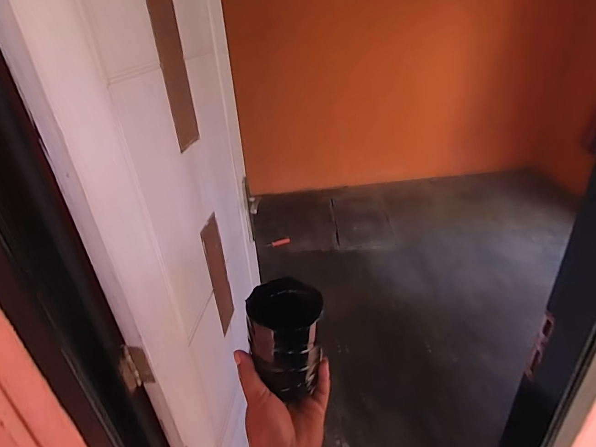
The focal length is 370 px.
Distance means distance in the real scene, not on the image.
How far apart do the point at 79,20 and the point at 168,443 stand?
2.514 feet

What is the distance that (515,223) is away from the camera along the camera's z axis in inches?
92.45

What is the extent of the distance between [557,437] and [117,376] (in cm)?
75.8

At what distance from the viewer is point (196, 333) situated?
848 mm

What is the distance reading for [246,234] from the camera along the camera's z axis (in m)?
1.25

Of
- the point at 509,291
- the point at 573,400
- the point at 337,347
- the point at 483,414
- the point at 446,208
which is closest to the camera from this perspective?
the point at 573,400

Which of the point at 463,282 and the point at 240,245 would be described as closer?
the point at 240,245

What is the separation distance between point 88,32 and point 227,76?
55.9 centimetres

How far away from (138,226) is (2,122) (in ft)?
0.78

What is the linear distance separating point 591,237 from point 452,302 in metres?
1.55

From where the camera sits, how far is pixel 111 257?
21.20 inches

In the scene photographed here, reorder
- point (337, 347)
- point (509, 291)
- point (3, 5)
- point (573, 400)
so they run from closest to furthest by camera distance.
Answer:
point (3, 5)
point (573, 400)
point (337, 347)
point (509, 291)

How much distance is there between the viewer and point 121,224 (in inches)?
22.23

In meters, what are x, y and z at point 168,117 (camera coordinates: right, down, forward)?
(-0.255, -0.208, 0.724)

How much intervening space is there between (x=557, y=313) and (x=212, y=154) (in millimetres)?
799

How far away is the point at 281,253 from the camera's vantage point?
100.25 inches

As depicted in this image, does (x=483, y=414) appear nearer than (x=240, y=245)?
No

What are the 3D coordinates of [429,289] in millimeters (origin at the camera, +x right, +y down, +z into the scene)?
(736, 370, 2060)

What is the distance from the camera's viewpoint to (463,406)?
147.8cm

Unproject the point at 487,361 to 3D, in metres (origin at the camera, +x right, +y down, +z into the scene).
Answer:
(0.826, 0.601, 1.606)

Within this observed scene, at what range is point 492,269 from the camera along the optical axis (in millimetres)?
2076

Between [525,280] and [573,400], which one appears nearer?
[573,400]

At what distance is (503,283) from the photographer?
6.461 feet
